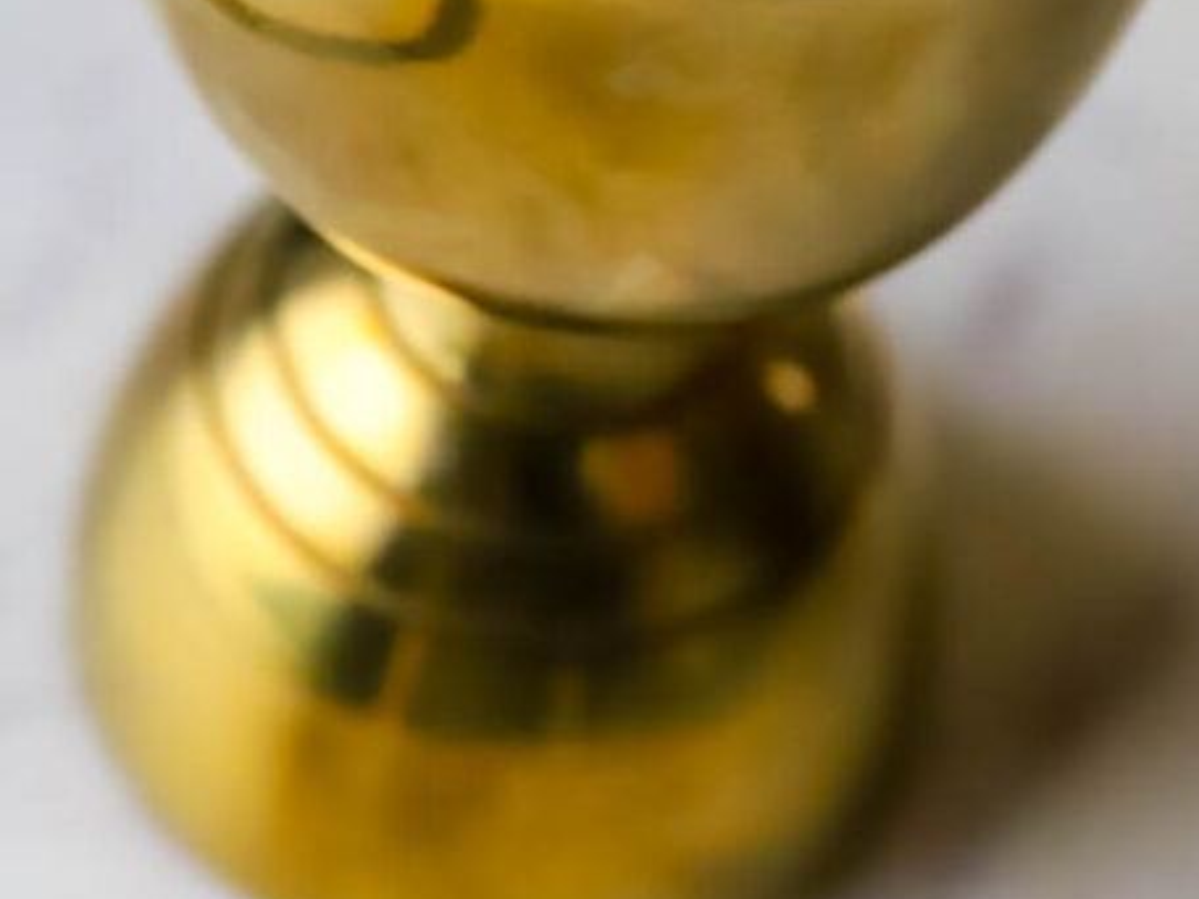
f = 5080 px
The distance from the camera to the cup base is 9.2in.
